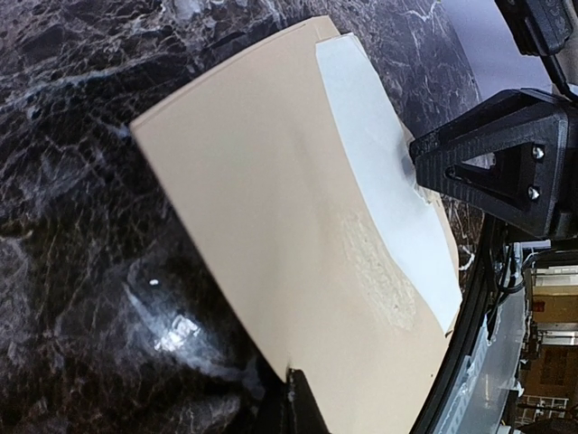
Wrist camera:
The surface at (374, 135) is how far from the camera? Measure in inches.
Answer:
5.5
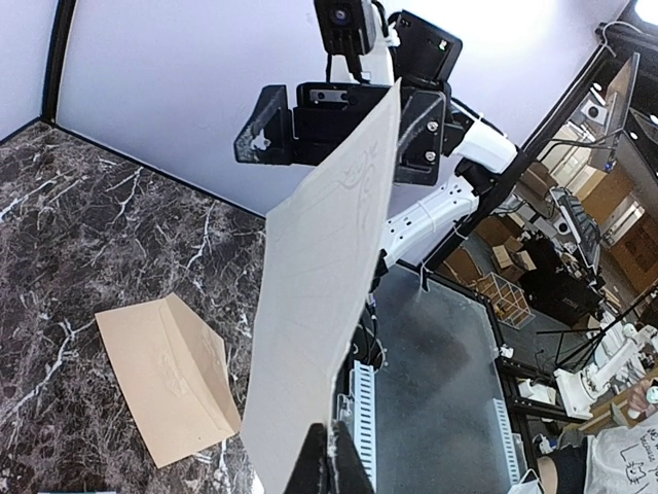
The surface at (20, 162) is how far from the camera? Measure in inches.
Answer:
19.1
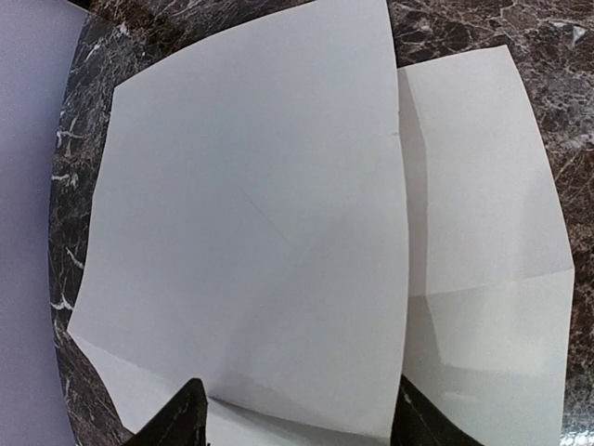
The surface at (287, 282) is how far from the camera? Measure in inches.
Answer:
4.4
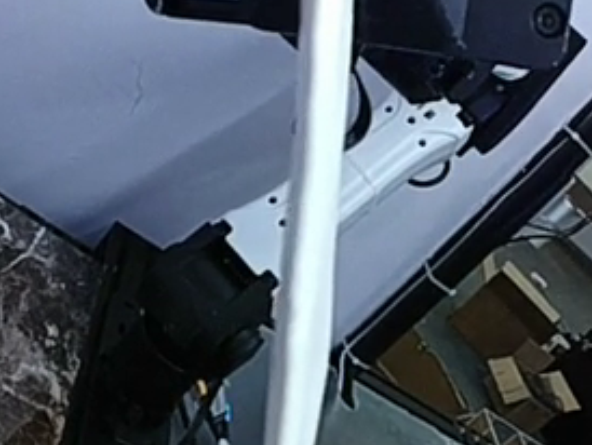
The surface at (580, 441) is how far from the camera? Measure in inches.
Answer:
126.1
